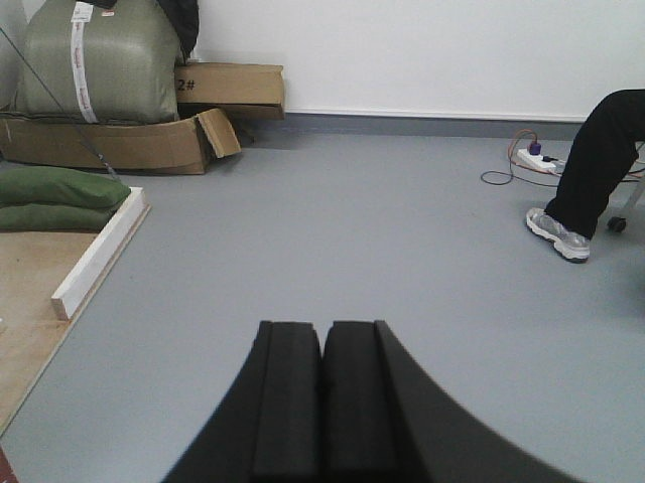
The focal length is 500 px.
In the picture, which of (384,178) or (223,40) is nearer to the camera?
(384,178)

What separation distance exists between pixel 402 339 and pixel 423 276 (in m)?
0.322

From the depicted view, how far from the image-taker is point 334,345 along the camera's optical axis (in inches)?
4.73

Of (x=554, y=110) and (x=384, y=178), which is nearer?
(x=384, y=178)

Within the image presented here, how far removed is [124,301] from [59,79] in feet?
3.473

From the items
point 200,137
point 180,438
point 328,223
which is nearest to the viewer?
point 180,438

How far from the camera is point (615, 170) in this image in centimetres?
169.1

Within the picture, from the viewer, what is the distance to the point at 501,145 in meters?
2.636

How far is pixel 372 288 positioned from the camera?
5.216 feet

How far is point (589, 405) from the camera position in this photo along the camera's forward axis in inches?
48.21

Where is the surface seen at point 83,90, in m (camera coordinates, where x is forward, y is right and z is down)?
(2.017, -0.960, -0.541)

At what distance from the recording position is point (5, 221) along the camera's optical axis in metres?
1.773

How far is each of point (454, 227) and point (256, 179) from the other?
2.924 ft

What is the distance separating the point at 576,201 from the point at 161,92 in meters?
1.660

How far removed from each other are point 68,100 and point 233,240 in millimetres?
927

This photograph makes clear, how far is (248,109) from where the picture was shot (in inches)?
92.90

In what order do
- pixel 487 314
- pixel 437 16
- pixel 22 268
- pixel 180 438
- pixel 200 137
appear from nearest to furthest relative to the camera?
pixel 180 438
pixel 487 314
pixel 22 268
pixel 200 137
pixel 437 16

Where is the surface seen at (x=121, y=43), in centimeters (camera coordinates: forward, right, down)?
(202.5, -80.9, -73.0)

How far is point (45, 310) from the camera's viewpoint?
1446mm

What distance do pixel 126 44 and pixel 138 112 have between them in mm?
271

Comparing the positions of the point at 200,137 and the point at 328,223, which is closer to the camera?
the point at 328,223

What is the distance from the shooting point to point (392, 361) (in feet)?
0.360

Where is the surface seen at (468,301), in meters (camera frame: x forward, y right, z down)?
(1.550, 0.452, 0.239)
